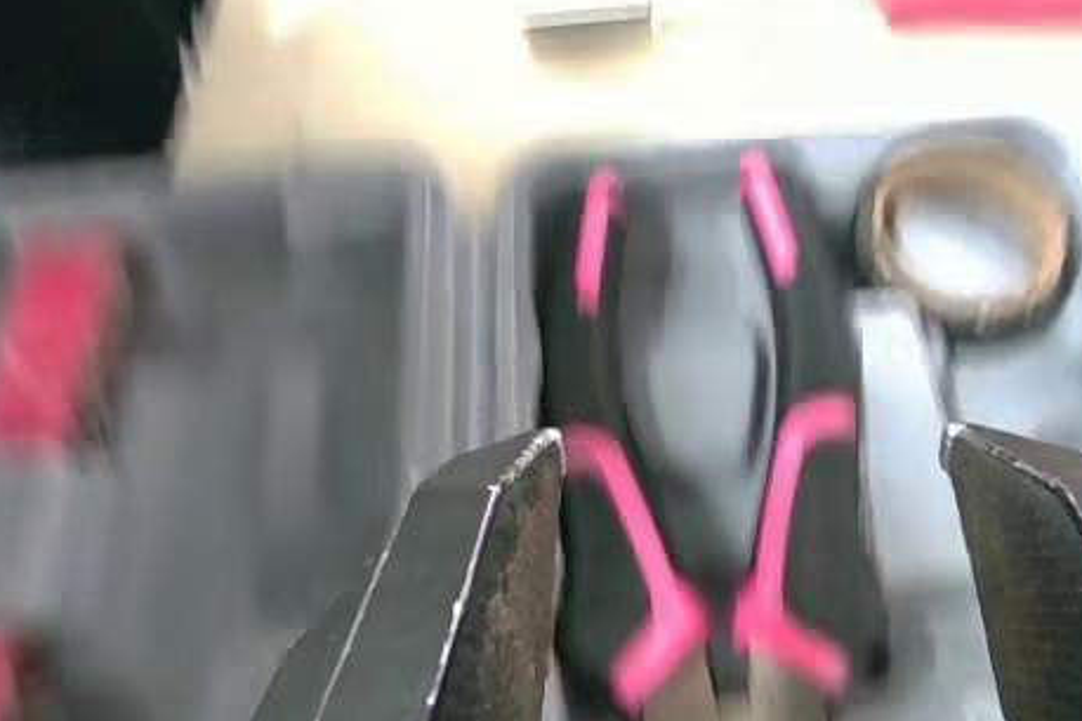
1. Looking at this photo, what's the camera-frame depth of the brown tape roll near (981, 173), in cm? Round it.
around 19 centimetres
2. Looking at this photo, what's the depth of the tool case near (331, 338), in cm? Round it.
around 18 centimetres
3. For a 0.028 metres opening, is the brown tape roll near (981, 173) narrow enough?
no
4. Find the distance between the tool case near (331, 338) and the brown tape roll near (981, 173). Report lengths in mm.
around 135 millimetres
